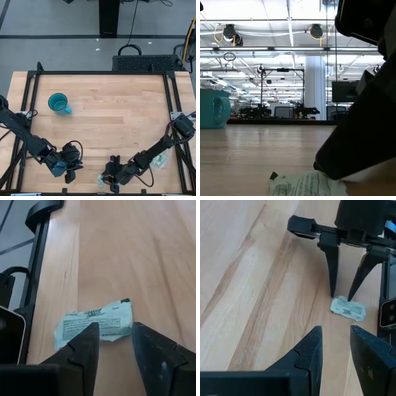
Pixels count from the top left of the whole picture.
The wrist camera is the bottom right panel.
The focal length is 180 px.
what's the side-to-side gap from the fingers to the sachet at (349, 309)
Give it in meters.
right by 0.035

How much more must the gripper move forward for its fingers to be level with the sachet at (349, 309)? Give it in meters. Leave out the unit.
0.148

